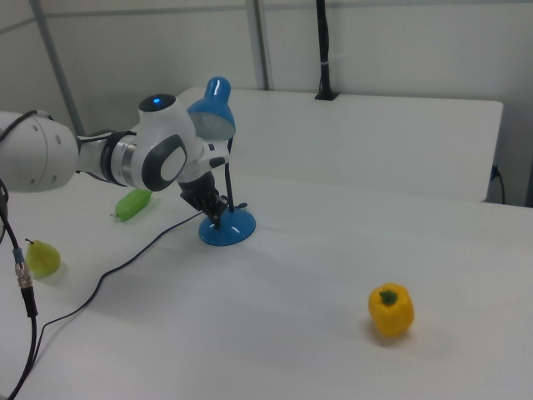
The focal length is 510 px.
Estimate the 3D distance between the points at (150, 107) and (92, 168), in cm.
15.6
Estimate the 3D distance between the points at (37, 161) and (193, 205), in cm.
50.4
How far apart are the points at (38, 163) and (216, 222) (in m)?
0.54
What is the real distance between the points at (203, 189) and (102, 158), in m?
0.22
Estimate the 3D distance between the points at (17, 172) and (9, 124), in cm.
6.2
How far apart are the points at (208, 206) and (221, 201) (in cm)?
3.8
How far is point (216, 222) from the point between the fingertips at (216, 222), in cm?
1.3
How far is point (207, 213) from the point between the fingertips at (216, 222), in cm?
4.5
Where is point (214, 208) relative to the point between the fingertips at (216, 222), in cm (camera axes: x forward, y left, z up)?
-4.0, 0.2, 3.2
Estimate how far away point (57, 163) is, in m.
0.70
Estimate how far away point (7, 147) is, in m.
0.64
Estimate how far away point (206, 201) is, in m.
1.10
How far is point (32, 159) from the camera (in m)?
0.66
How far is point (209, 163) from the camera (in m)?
1.02
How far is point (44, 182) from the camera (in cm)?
69.8
